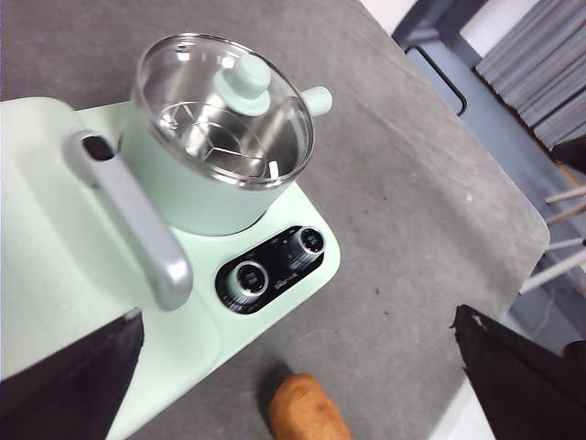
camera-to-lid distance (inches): 13.9
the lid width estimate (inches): 4.2
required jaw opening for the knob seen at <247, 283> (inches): 1.5
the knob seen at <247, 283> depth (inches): 13.9
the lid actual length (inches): 6.1
